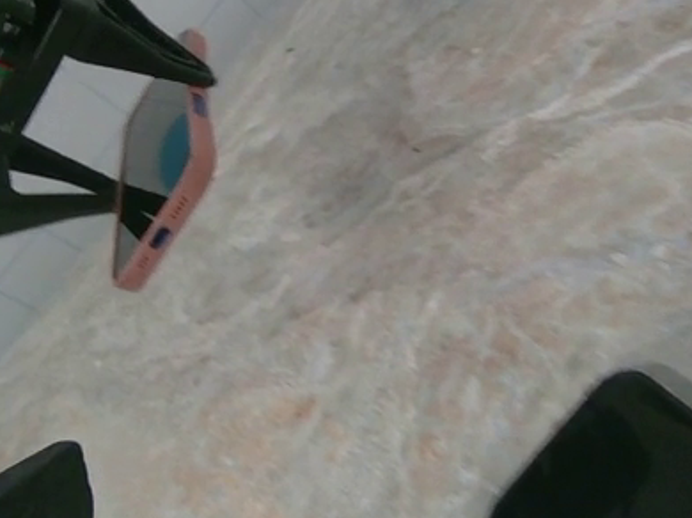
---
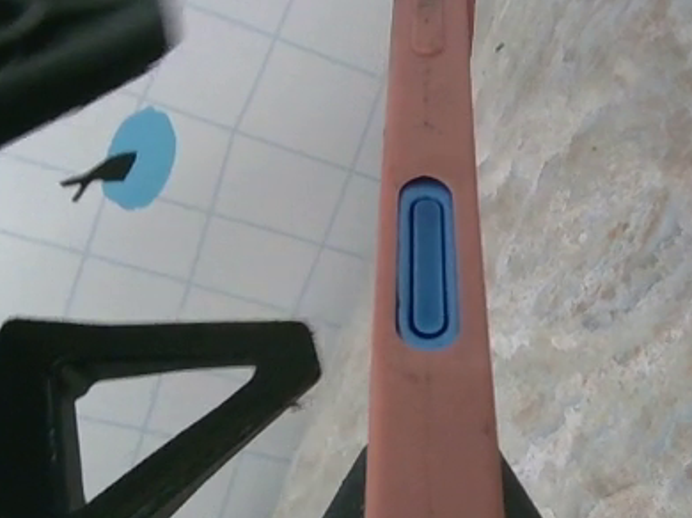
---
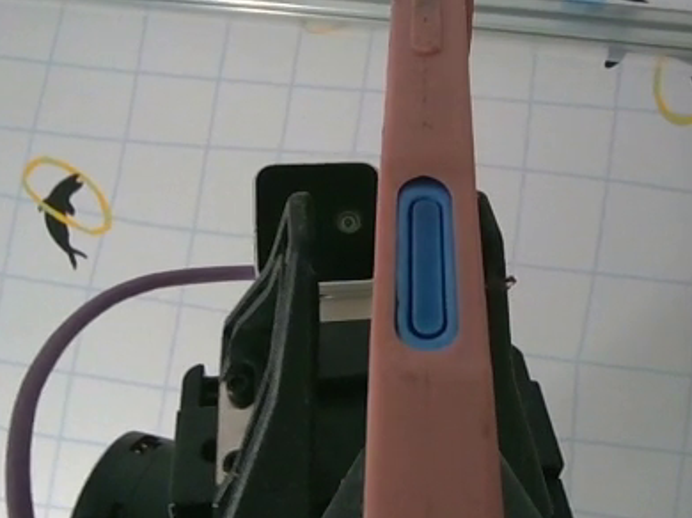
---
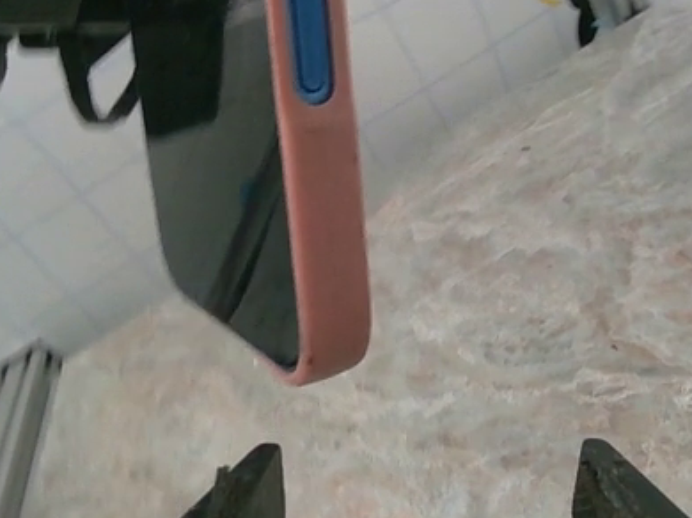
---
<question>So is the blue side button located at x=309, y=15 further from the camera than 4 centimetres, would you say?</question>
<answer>Yes.</answer>
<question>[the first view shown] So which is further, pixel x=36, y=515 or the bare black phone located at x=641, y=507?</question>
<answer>The bare black phone located at x=641, y=507.</answer>
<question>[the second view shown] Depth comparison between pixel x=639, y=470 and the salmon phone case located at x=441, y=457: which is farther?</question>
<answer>Pixel x=639, y=470.</answer>
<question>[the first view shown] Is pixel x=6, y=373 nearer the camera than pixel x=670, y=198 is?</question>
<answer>No.</answer>
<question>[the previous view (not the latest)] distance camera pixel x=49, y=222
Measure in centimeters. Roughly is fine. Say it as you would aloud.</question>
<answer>Seventy-five centimetres.</answer>
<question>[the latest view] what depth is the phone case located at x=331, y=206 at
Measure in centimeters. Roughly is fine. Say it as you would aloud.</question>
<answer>Nine centimetres.</answer>
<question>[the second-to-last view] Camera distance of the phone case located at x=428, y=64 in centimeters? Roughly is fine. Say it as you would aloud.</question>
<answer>Nine centimetres.</answer>
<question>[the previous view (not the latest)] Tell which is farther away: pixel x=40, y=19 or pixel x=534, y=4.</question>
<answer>Pixel x=40, y=19.</answer>
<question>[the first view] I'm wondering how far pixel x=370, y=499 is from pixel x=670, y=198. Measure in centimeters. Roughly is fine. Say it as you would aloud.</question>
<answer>Sixteen centimetres.</answer>
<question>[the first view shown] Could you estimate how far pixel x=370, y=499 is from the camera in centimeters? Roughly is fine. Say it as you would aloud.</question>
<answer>Twenty-seven centimetres.</answer>
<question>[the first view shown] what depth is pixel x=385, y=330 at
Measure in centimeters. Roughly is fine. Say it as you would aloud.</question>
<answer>Thirty-two centimetres.</answer>
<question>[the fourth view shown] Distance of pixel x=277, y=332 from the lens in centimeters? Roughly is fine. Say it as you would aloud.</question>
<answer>Eleven centimetres.</answer>
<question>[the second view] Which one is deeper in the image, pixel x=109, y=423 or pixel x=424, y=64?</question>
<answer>Pixel x=109, y=423.</answer>
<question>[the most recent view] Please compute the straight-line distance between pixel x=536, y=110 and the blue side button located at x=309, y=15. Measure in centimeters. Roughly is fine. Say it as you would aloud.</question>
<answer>Fifty-eight centimetres.</answer>
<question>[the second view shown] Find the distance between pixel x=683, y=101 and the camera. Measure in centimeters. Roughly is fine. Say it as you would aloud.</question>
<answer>Twenty-four centimetres.</answer>
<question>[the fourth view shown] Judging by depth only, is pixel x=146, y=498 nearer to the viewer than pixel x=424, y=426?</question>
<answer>No.</answer>
